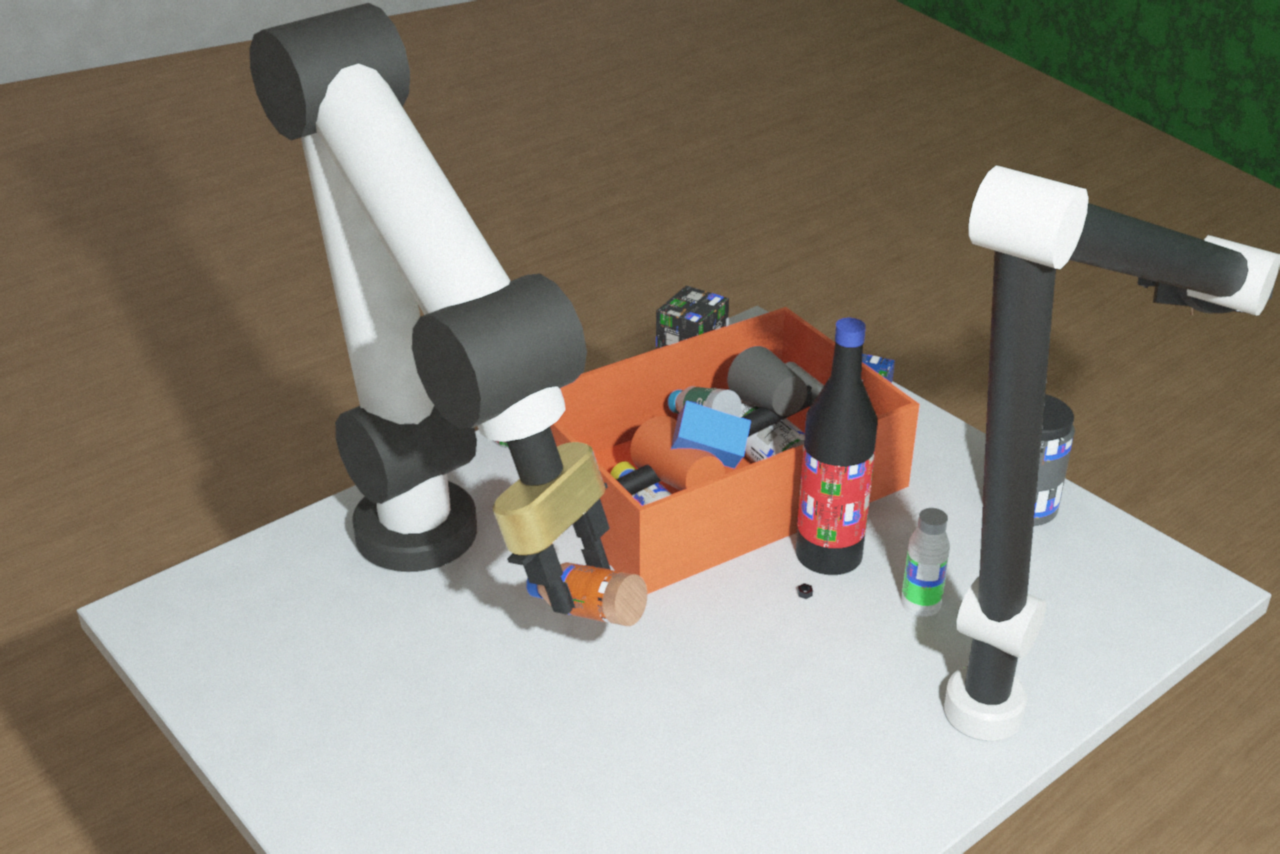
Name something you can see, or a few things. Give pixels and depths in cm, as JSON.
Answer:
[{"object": "cup", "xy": [766, 381], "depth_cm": 173.7}, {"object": "bottle", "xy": [601, 593], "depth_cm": 140.3}]

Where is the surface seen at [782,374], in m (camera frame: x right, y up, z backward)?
(0.166, 0.061, -1.734)

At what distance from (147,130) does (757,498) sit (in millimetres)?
3122

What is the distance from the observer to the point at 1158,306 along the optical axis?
11.192 ft

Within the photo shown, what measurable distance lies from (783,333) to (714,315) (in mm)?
100

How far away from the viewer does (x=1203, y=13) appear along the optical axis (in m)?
3.970

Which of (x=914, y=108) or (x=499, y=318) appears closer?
(x=499, y=318)

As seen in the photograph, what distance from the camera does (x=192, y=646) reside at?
1561mm

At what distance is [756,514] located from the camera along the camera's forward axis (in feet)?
5.447

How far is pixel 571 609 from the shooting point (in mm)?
1420

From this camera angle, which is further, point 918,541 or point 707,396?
point 707,396

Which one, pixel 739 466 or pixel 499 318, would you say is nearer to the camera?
pixel 499 318

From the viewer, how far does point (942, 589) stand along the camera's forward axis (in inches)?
62.60

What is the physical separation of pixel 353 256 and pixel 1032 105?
3.301 m

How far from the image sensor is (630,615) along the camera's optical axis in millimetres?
1412

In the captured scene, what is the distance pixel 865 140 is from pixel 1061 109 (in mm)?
637

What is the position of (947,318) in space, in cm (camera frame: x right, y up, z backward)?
(69.5, 24.5, -336.7)

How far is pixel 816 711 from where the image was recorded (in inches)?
58.46
